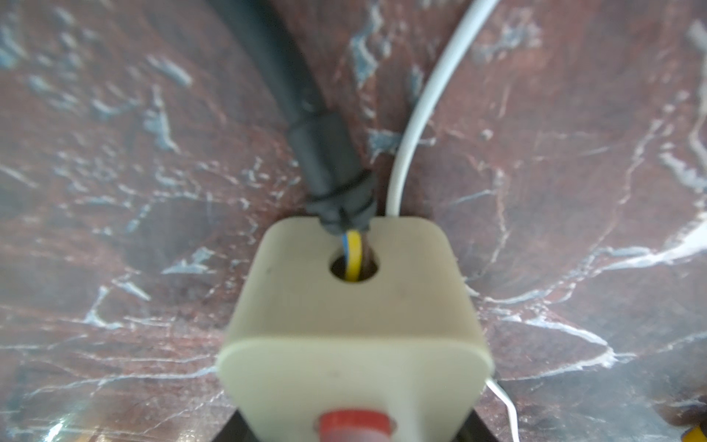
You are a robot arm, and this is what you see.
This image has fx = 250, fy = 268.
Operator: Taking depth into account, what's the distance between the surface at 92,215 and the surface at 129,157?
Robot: Approx. 0.020 m
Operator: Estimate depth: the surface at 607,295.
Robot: Approx. 0.084 m
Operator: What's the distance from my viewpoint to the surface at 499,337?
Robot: Approx. 0.094 m
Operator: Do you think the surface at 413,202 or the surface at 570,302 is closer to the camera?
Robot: The surface at 413,202
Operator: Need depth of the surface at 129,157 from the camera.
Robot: Approx. 0.052 m
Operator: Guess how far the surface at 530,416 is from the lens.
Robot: Approx. 0.138 m
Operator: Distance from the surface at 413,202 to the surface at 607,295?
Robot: Approx. 0.080 m
